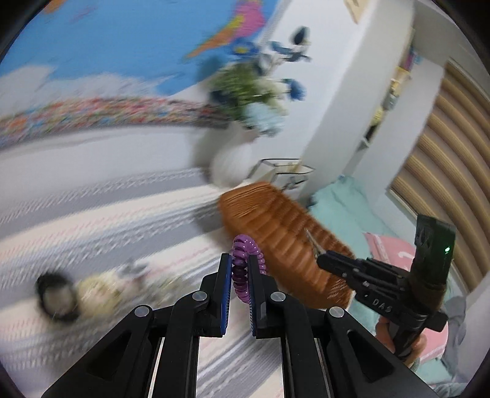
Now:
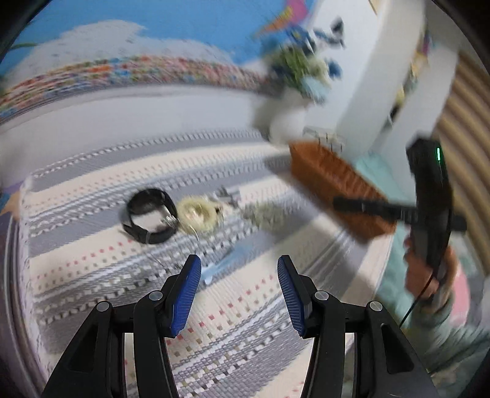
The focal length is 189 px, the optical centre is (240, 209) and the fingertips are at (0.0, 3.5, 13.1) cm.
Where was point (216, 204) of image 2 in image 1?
[117, 285]
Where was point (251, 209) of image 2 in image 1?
[157, 289]
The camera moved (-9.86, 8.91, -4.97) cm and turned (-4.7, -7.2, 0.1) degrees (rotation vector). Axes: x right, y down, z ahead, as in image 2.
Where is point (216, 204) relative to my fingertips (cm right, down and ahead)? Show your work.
Match in image 1: (117, 285)
Lens distortion: too large to triangulate
Estimated depth ≈ 28.1 cm
Right of the camera = (x - centre x) * depth / focal length = (216 - 240) * 28.1 / 189 = -3.6 cm
Down from the camera = (y - centre y) * depth / focal length = (204 - 209) * 28.1 / 189 = -0.7 cm
Offset = (right, down, depth) - fingertips = (-3.6, -0.7, 28.1) - (0.0, 3.5, 13.1) = (-3.6, -4.2, 15.0) cm
Is that point where the fingertips would close? no
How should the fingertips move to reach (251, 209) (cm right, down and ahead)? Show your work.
Match in image 1: (157, 289)
Lens distortion: too large to triangulate
Estimated depth ≈ 29.4 cm
Right of the camera = (x - centre x) * depth / focal length = (251 - 240) * 29.4 / 189 = 1.7 cm
Down from the camera = (y - centre y) * depth / focal length = (209 - 209) * 29.4 / 189 = 0.0 cm
Offset = (right, down, depth) - fingertips = (1.7, 0.0, 29.4) - (0.0, 3.5, 13.1) = (1.7, -3.5, 16.3) cm
Is that point where the fingertips would close? no
